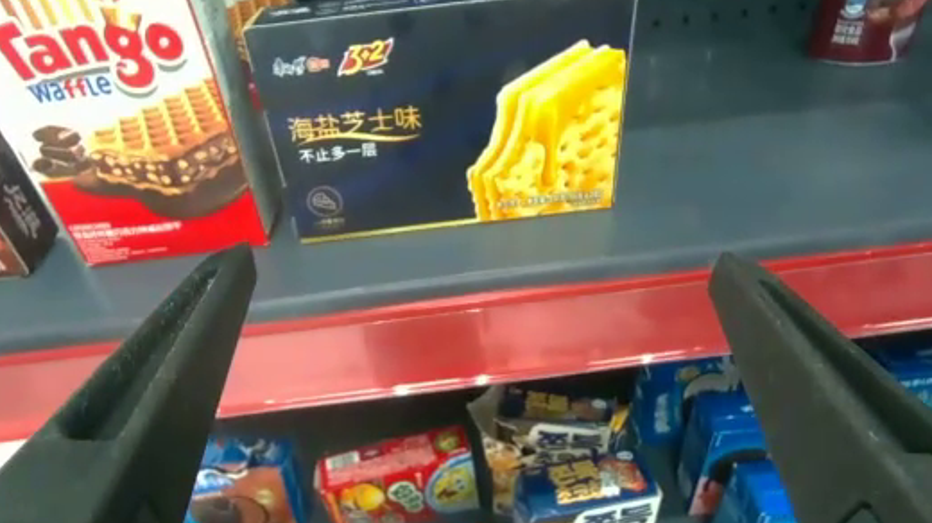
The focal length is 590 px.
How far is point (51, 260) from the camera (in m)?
0.305
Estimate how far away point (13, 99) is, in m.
0.244
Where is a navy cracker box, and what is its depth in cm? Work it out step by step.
Pixel: (445, 106)
Endpoints: (268, 126), (626, 87)
Span in pixels = √((626 − 268)² + (126 − 87)²) = 360 px
Real span ≈ 15.8 cm
Depth = focal length × real span ÷ span in pixels = 590 × 15.8 ÷ 360 = 25.9 cm
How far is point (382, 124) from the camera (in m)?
0.260
